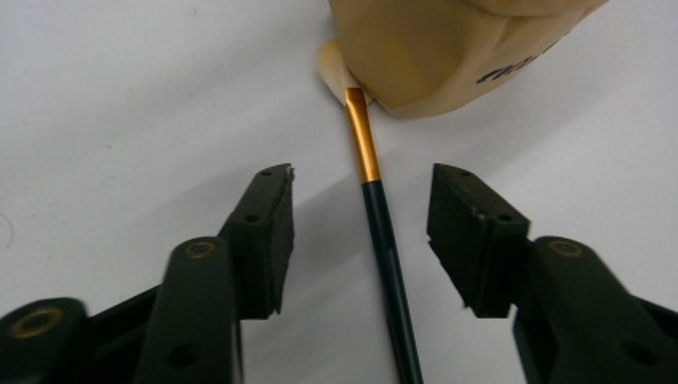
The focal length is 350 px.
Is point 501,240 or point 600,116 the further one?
point 600,116

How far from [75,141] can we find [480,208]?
132 millimetres

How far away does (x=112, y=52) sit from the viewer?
0.125m

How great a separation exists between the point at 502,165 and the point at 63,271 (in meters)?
0.161

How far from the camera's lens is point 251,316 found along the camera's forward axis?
0.078 m

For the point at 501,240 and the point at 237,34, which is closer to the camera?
the point at 501,240

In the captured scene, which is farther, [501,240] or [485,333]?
[485,333]

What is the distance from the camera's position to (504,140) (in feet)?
0.446

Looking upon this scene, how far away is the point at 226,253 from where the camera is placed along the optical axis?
0.070 m

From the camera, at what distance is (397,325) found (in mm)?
120

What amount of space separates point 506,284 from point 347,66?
3.44 inches

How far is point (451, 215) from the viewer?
90 millimetres

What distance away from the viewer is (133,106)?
0.123 meters

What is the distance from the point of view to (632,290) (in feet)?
0.439

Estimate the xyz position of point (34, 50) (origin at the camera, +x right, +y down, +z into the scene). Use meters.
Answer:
(-0.108, -0.050, 0.122)

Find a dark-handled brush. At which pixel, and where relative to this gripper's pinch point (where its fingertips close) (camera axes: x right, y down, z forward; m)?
[384, 240], offset (0.006, 0.010, 0.008)

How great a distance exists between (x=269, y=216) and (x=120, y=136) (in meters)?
0.080

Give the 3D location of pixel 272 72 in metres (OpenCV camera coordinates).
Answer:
(-0.025, -0.045, 0.130)
